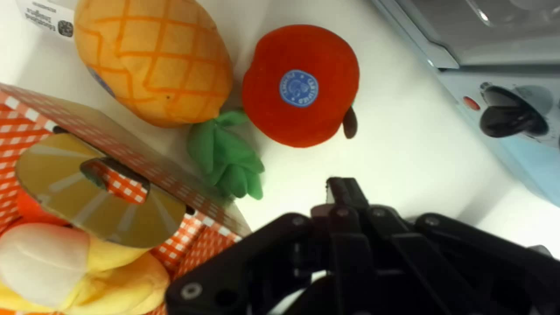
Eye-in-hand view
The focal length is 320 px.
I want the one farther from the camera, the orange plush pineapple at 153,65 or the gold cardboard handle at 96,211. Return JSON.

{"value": "orange plush pineapple"}

